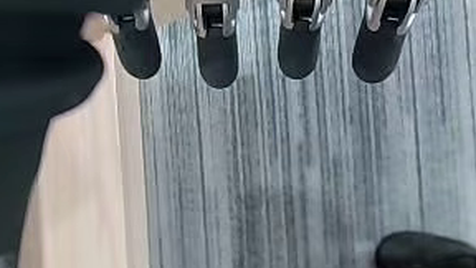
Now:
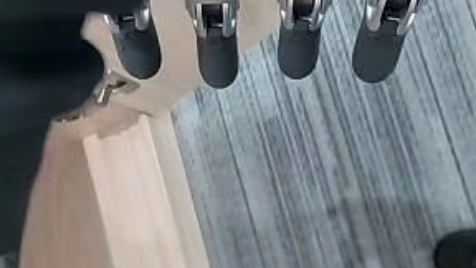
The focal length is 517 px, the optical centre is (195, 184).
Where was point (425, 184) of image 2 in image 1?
[384, 179]
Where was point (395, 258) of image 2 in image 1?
[339, 246]
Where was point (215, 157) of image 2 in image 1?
[177, 100]
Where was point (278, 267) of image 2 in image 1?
[221, 231]
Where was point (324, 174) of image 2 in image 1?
[288, 147]
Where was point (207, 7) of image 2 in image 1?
on the gripper
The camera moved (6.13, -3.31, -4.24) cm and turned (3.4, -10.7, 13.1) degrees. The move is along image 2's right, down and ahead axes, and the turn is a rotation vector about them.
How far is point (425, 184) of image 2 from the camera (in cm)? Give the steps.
In image 1: (384, 179)
Lens distortion: small
Corrected for the turn = (384, 179) rotated by (-3.4, 10.7, -13.1) degrees = (499, 152)
Parallax in x = 499 − 425 = 74 px
Pixels from centre = 499 − 195 = 304 px
Depth = (focal length × move right − pixels from centre × move ahead) / parallax = (517 × 6.13 − 304 × (-4.24)) / 74 = (3169.21 − (-1288.96)) / 74 = 4458.17 / 74 = 60.2 cm
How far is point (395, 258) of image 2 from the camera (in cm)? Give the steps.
In image 1: (339, 246)
Lens distortion: small
Corrected for the turn = (339, 246) rotated by (-3.4, 10.7, -13.1) degrees = (466, 234)
Parallax in x = 466 − 395 = 71 px
Pixels from centre = 466 − 195 = 271 px
Depth = (focal length × move right − pixels from centre × move ahead) / parallax = (517 × 6.13 − 271 × (-4.24)) / 71 = (3169.21 − (-1149.04)) / 71 = 4318.25 / 71 = 60.8 cm
